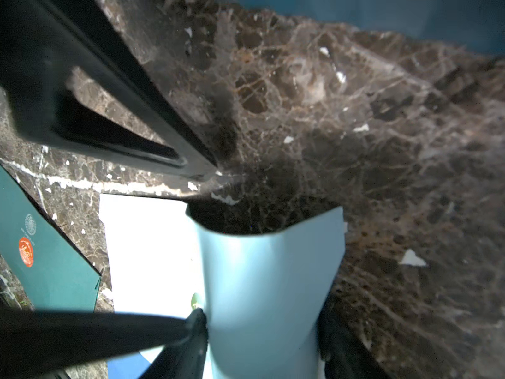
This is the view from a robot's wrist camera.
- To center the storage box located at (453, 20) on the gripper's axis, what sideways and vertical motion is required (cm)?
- Right: 6.0 cm and up: 10.4 cm
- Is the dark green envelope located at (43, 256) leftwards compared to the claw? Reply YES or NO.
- YES
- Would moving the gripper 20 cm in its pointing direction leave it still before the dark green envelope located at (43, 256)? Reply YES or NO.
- NO
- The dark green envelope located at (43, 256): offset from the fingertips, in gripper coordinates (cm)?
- Left: 21.8 cm, down: 5.7 cm and forward: 9.8 cm
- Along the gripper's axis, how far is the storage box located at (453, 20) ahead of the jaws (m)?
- Roughly 0.021 m
